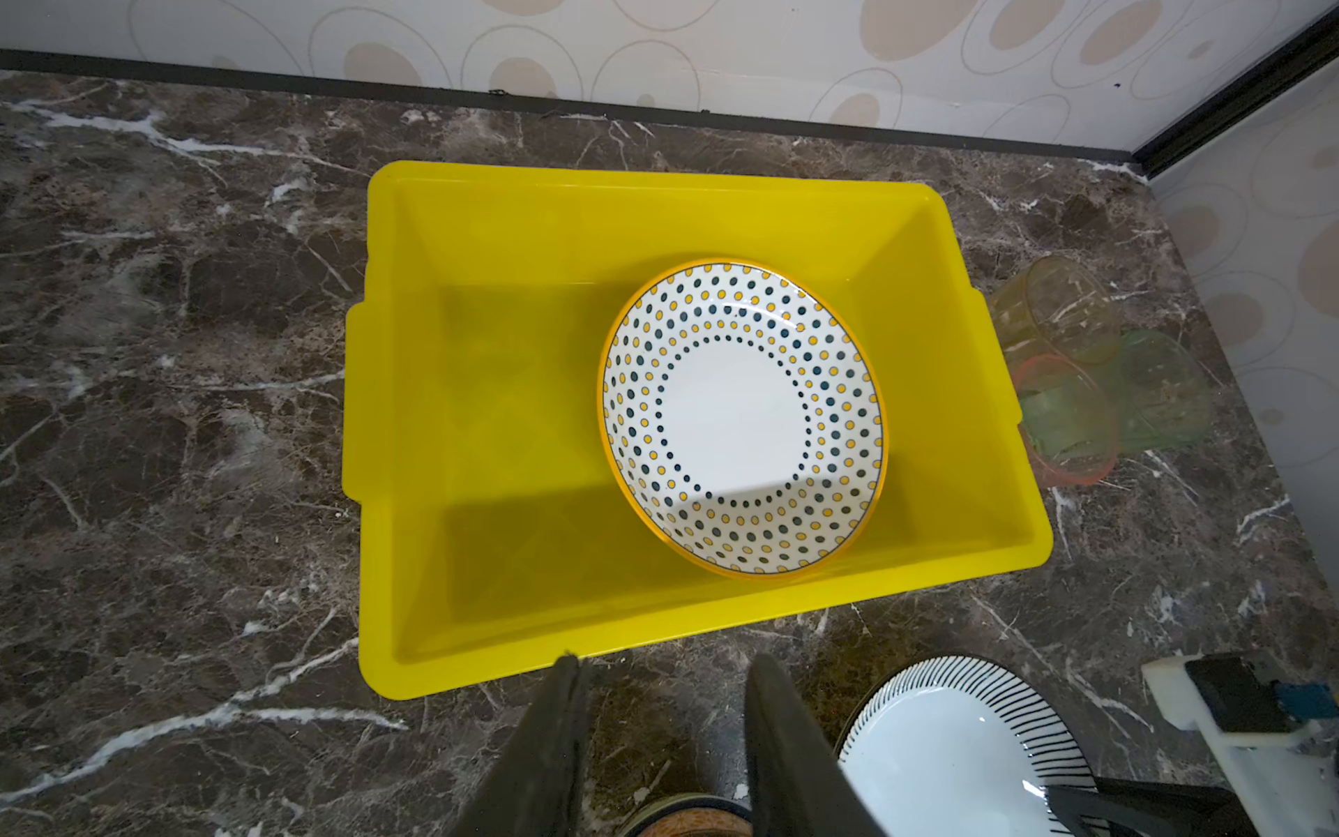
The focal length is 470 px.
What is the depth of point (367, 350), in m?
0.220
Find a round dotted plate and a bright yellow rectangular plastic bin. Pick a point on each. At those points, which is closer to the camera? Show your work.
Round dotted plate: at (741, 420), depth ≈ 33.0 cm
Bright yellow rectangular plastic bin: at (518, 568), depth ≈ 29.3 cm
Depths: 29.3 < 33.0
Answer: bright yellow rectangular plastic bin
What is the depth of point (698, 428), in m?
0.319
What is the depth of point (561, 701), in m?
0.079
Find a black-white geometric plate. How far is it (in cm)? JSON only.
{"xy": [959, 745], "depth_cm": 31.5}
